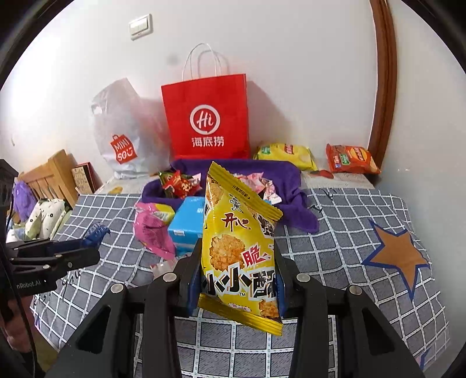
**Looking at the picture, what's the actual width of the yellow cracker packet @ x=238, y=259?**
I'd put it at 3.7 cm.

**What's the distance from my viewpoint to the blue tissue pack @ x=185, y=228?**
I'd estimate 25.4 cm.

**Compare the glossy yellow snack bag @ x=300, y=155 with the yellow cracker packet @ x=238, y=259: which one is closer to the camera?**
The yellow cracker packet is closest.

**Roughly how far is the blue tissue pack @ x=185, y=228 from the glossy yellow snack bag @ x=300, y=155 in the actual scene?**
Estimated: 39.9 cm.

